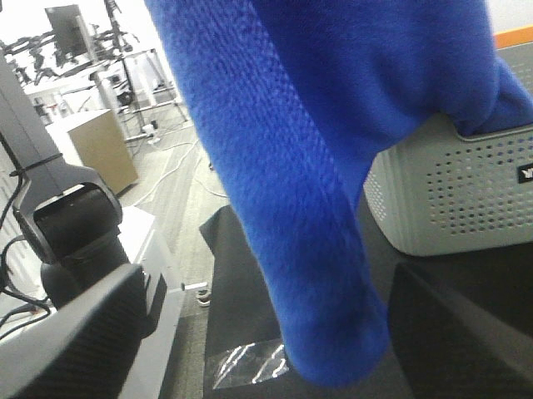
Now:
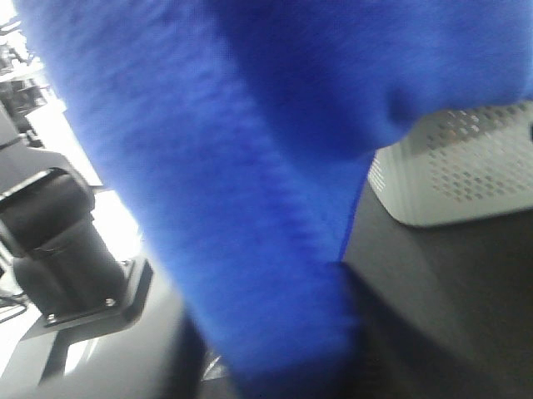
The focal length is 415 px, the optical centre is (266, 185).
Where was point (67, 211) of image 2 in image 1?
[97, 223]
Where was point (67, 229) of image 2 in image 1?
[96, 239]
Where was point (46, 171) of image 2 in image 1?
[80, 185]
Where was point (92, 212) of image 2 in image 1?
[119, 225]
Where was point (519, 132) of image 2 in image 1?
[507, 175]
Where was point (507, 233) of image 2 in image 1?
[497, 265]
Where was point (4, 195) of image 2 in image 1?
[42, 205]
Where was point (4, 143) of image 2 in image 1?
[47, 157]
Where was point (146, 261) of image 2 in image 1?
[161, 275]
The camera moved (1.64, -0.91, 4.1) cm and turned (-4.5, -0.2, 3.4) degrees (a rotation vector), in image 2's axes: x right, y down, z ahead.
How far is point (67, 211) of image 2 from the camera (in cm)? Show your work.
In image 1: (97, 223)
Lens distortion: small
Corrected for the turn = (97, 223) rotated by (4.5, 0.2, -3.4) degrees = (101, 200)
Shift in x = 101 - 67 = 34 px
Pixels from centre = 101 - 266 = -165 px
Depth = (focal length · move right - pixels from centre · move ahead) / shift = (415 · 1.64 - (-165) · 4.1) / 34 = (680.6 - (-676.5)) / 34 = 1357.1 / 34 = 39.9 cm
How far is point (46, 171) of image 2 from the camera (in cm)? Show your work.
In image 1: (80, 185)
Lens distortion: small
Corrected for the turn = (80, 185) rotated by (4.5, 0.2, -3.4) degrees = (81, 163)
Shift in x = 81 - 46 = 35 px
Pixels from centre = 81 - 266 = -185 px
Depth = (focal length · move right - pixels from centre · move ahead) / shift = (415 · 1.64 - (-185) · 4.1) / 35 = (680.6 - (-758.5)) / 35 = 1439.1 / 35 = 41.1 cm
